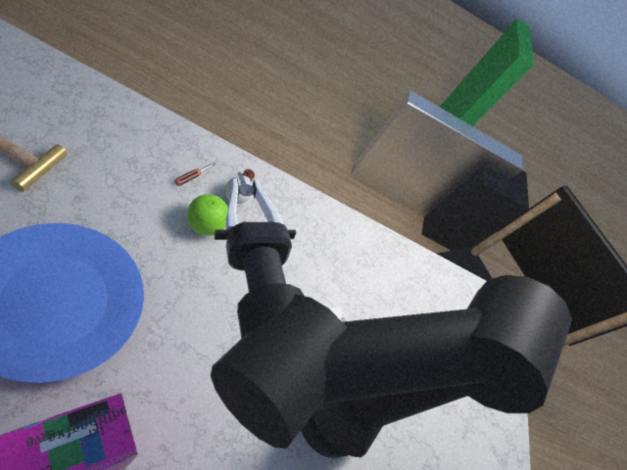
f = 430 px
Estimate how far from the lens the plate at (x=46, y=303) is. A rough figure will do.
65 cm.

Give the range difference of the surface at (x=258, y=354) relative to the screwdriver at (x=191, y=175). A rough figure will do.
-53 cm.

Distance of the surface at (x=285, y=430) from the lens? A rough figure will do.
34 cm.

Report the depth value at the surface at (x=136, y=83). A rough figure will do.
198 cm.

